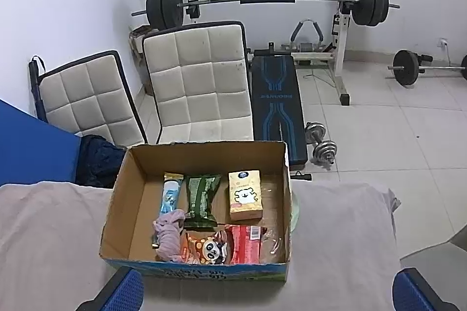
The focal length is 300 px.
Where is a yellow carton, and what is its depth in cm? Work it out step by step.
Position in the image: (245, 196)
Endpoints: (243, 170), (246, 220)
Span in the image = √((246 − 243)² + (220 − 170)²) = 50 px
Physical span ≈ 9.6 cm
Depth = focal length × physical span / span in the image = 300 × 9.6 / 50 = 57.6 cm
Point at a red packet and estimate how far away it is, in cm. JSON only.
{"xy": [245, 245], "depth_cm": 52.0}
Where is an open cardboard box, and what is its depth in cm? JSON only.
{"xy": [120, 213], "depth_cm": 52.2}
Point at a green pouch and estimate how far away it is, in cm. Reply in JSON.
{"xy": [200, 201], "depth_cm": 56.3}
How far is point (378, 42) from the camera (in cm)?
199.7
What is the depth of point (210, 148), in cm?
57.0
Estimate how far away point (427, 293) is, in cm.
8.7
